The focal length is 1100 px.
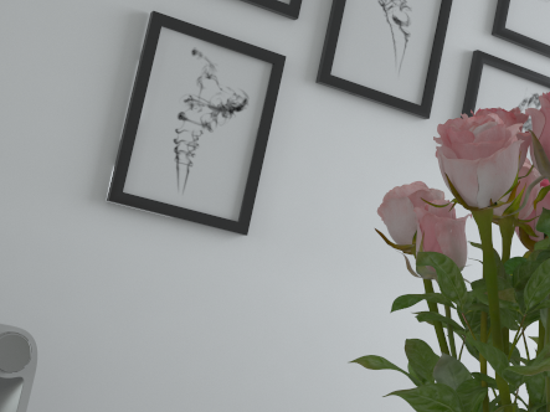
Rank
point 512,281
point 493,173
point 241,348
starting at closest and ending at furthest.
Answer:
point 493,173, point 512,281, point 241,348

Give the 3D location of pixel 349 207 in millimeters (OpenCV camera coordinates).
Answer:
(129, 3, 1898)

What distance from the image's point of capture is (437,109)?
1981 millimetres

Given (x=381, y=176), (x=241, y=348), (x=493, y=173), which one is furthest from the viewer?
(x=381, y=176)

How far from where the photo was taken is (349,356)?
189cm

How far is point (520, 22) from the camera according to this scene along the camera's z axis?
2.05 metres

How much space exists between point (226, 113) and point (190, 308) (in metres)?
0.32

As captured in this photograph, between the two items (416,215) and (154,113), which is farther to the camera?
(154,113)

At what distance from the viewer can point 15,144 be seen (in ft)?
5.50

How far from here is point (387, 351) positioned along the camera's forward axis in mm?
1917

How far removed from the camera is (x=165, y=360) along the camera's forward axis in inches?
69.1

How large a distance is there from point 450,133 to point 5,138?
3.71 feet

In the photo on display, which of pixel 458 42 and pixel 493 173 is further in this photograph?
pixel 458 42

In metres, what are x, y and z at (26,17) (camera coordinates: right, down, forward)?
(-0.37, -0.28, 1.69)

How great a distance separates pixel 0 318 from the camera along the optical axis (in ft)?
5.44

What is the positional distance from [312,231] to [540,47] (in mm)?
594

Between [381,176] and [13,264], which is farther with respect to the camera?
[381,176]

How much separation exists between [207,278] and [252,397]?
0.69 ft

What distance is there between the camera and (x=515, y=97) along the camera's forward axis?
2.04 meters

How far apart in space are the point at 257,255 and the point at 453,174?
1180mm

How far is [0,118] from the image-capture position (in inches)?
65.8

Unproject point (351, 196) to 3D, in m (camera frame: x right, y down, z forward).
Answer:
(0.13, -0.02, 1.90)

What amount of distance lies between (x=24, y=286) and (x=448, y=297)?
40.4 inches
